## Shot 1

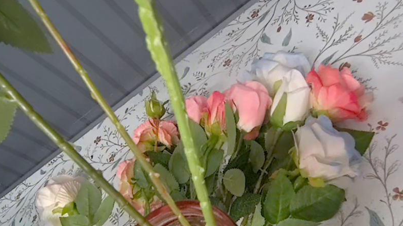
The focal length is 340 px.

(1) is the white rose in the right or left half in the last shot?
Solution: right
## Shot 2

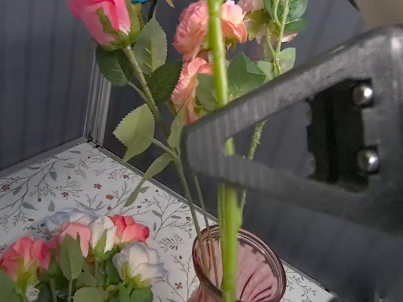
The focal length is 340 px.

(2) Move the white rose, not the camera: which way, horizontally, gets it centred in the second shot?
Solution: right
